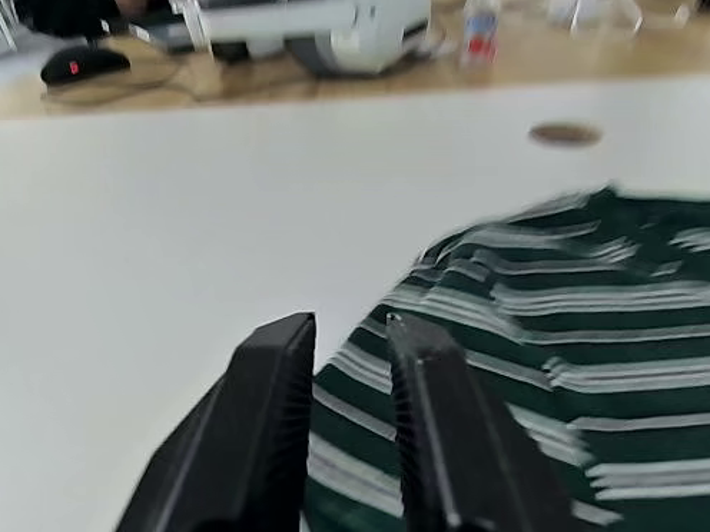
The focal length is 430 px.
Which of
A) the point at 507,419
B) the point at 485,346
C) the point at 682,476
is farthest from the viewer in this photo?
the point at 485,346

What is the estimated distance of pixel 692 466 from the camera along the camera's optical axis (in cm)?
11.3

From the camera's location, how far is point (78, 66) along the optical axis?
557mm

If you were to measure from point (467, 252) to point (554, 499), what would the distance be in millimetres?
157

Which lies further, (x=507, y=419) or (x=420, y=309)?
(x=420, y=309)

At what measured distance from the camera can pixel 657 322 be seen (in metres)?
0.157

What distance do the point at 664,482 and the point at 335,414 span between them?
9.5 cm

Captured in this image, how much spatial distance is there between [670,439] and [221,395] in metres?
0.129

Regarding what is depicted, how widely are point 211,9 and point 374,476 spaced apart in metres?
0.552

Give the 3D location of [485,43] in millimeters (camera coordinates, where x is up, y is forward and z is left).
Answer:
(233, 477, -138)

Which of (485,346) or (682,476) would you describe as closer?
(682,476)

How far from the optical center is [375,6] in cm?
41.7

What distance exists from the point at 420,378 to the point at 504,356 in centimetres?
9.9

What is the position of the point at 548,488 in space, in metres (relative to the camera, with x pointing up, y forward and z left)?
(-0.028, 0.053, -0.025)

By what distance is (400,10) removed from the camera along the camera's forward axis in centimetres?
43.4

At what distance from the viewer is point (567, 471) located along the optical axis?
0.382ft

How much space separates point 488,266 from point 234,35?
44.4 centimetres

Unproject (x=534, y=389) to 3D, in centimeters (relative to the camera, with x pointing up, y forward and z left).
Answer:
(-4.2, 14.1, -6.0)

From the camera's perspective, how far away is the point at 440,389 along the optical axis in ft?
0.209

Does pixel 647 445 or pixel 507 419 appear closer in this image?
pixel 507 419

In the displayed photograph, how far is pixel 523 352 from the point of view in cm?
15.4

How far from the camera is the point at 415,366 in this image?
0.068 metres

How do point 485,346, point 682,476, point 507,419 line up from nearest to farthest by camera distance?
point 507,419, point 682,476, point 485,346
